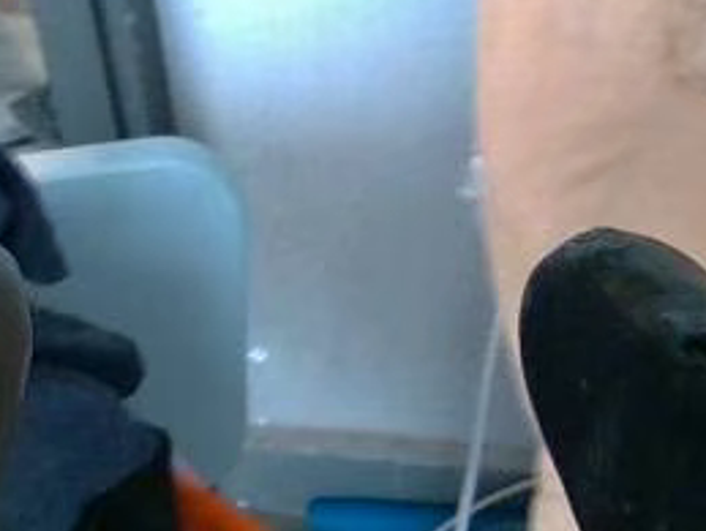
depth excess of the spot at pixel (423, 488) over the spot at pixel (276, 28) ... 17.3 cm.
sensor-to-spot at pixel (104, 431) distance ... 27.3 cm.
camera range to the spot at pixel (85, 347) ... 31.4 cm.
measured depth of the spot at pixel (611, 303) ... 9.1 cm.
